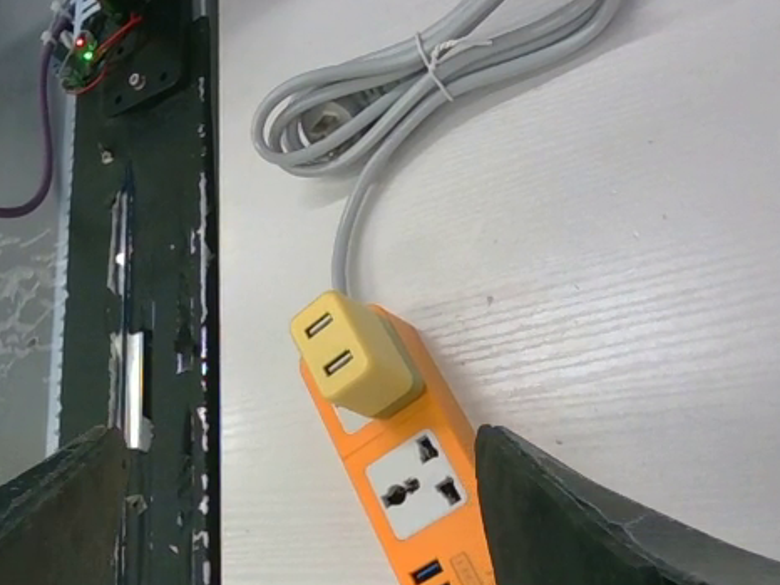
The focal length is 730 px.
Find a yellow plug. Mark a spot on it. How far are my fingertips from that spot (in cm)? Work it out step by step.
Where the fingertips would meet: at (296, 439), depth: about 15.0 cm
Yellow plug: at (350, 347), depth: about 26.3 cm
Ahead = object depth - fingertip depth = 26.3 - 15.0 = 11.3 cm
Right of the fingertips: about 1.8 cm
Down from the fingertips: about -2.0 cm
Straight-line distance = sqrt(ahead^2 + right^2 + down^2) = sqrt(11.3^2 + 1.8^2 + (-2.0)^2) = 11.6 cm
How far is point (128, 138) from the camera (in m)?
0.48
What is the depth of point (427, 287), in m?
0.34
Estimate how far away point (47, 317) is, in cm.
47.8
